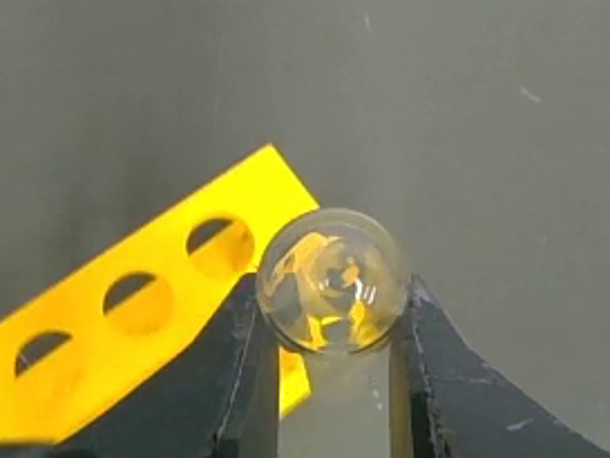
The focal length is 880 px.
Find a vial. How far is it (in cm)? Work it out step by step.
Pixel: (331, 282)
Edge pixels: (258, 281), (407, 281)
Size in pixels = 407 - 258 = 149 px
Physical size ≈ 2.3 cm
Depth = focal length * physical size / size in pixels = 880 * 2.3 / 149 = 13.6 cm
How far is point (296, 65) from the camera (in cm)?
41.2
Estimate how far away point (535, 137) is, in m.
0.421
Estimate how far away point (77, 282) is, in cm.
27.5
